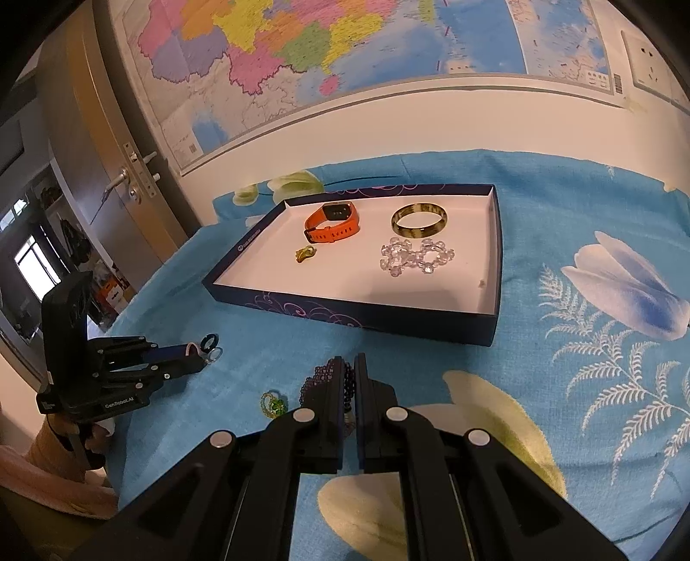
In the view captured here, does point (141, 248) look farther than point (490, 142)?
Yes

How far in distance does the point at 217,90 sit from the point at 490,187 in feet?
1.651

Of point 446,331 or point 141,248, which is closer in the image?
point 446,331

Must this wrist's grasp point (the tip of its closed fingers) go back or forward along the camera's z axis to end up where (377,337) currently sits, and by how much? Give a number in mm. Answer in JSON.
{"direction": "forward", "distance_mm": 60}

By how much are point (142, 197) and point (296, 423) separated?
687 millimetres

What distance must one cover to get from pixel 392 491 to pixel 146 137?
2.895ft

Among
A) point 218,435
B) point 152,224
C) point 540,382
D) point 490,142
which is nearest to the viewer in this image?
point 218,435

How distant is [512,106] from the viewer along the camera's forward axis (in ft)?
0.720

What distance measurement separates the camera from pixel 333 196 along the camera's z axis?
34.1 centimetres

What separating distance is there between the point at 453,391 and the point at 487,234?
0.166 m

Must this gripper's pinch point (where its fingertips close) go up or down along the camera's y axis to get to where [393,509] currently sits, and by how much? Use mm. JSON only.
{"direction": "down", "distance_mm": 73}

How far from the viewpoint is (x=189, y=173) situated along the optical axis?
54.9cm

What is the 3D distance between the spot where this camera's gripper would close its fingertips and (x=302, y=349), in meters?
0.082

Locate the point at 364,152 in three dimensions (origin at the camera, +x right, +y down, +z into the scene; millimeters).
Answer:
(27, -227, 365)

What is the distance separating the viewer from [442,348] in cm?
16.6

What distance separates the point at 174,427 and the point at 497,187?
0.455 metres

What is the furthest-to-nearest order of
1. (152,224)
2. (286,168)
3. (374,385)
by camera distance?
(152,224) → (286,168) → (374,385)

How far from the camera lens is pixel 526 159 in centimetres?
25.1

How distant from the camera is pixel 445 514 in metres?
0.039

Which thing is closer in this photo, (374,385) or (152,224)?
(374,385)

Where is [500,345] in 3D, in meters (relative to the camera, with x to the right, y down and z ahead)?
(0.101, 0.030, 0.151)

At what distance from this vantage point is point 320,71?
28.0 centimetres

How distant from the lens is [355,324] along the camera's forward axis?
197 mm

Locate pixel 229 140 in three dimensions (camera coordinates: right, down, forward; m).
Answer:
(-0.242, -0.324, 0.434)

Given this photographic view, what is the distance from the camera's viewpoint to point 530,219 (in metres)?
0.222

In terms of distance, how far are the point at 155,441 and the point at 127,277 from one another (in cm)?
125.4

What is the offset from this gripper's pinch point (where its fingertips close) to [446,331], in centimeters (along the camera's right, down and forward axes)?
(6.2, -1.6, 3.0)
